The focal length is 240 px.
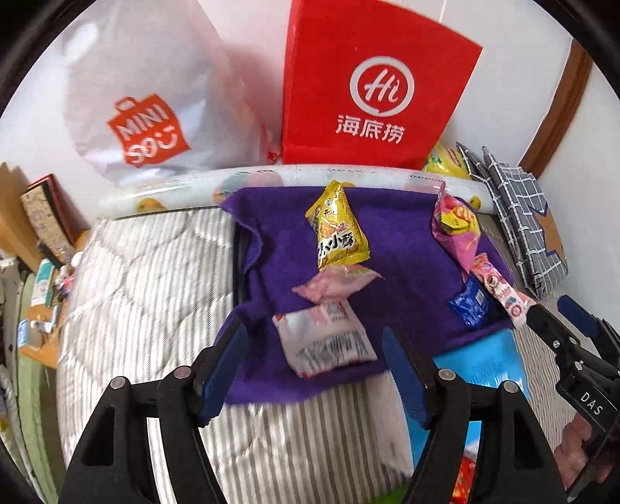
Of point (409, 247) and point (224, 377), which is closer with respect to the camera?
point (224, 377)

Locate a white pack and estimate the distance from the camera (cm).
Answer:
[326,341], 17.9 cm

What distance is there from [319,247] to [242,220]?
8.2 centimetres

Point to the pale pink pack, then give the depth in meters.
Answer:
(333, 281), 0.195 meters

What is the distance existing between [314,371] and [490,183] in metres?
0.449

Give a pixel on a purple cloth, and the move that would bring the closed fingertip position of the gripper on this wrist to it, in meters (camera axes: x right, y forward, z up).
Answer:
(403, 248), offset (0.110, 0.151, 0.054)

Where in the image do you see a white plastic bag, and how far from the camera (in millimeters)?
[147, 101], 153 millimeters

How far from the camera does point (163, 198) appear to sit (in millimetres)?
236

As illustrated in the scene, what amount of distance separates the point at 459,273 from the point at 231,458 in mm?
326

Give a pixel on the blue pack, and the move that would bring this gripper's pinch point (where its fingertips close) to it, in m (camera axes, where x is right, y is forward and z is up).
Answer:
[469,306], offset (0.180, 0.101, -0.015)

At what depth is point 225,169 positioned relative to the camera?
0.832ft

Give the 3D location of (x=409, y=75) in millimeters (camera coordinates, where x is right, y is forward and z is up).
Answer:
(115, 205, 229)

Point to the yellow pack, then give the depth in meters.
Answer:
(337,233), 0.226 meters

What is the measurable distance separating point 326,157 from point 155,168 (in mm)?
230

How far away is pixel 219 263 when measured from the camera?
0.786ft

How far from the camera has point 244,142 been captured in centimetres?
26.3

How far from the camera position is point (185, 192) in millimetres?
241

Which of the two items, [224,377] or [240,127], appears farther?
[240,127]

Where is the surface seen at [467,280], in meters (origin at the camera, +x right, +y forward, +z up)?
(0.195, 0.258, -0.020)

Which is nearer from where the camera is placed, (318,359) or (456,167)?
(318,359)

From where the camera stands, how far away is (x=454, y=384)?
6.4 cm

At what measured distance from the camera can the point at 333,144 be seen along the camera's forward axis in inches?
11.62

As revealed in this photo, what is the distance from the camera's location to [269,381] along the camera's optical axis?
152mm
